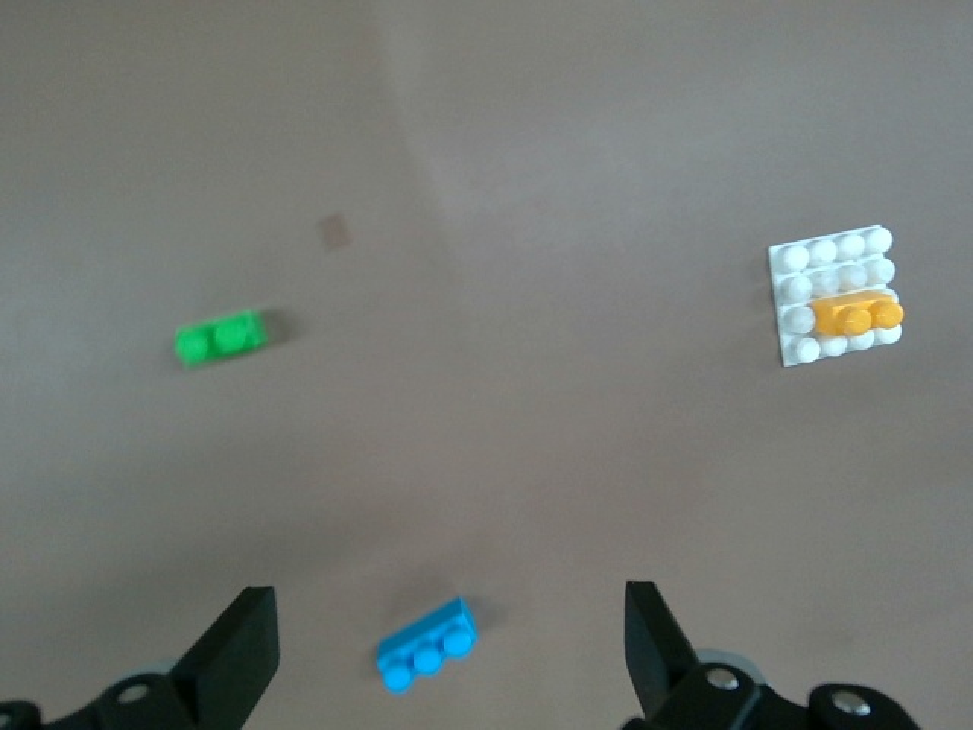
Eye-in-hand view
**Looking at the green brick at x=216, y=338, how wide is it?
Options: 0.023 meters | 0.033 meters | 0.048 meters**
0.033 meters

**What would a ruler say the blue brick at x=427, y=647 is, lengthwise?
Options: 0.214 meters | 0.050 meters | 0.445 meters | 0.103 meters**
0.103 meters

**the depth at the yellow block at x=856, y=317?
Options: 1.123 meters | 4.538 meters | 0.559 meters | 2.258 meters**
0.559 meters

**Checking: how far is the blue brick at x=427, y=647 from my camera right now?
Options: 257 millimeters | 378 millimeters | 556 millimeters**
556 millimeters

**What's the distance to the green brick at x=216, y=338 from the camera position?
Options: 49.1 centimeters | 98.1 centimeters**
49.1 centimeters

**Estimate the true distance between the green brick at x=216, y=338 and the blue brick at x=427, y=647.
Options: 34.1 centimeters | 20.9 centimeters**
34.1 centimeters

